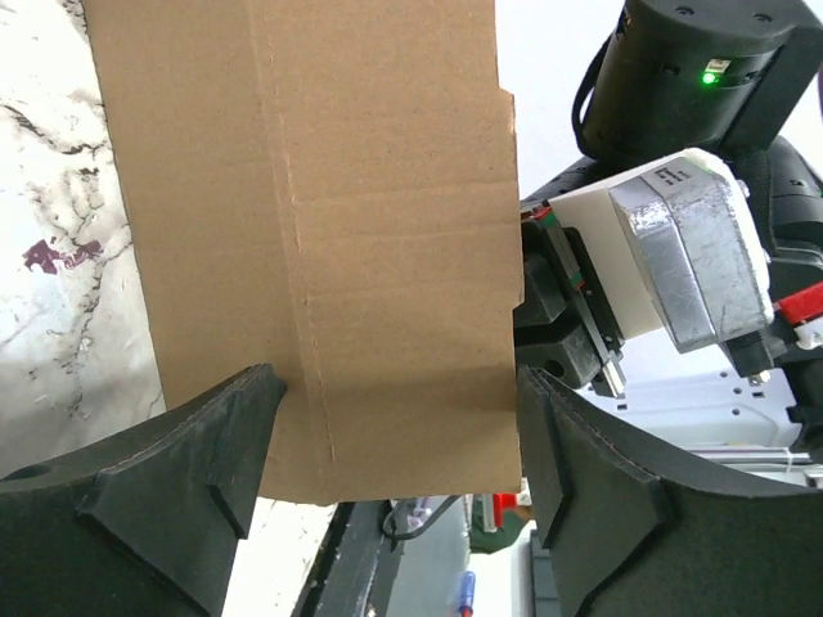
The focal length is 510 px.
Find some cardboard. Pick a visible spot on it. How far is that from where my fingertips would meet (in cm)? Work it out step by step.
Where the fingertips would meet: at (392, 378), depth ≈ 14.9 cm
Cardboard: at (315, 151), depth ≈ 14.1 cm
Forward = object depth − fingertip depth = 14.1 − 14.9 = -0.8 cm
Right of the fingertips ≈ -2.1 cm
Down from the fingertips ≈ -6.5 cm
Straight-line distance = √(forward² + right² + down²) = √((-0.8)² + (-2.1)² + (-6.5)²) = 6.9 cm
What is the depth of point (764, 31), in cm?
16.5
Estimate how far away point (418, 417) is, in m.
0.157
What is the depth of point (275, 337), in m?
0.156
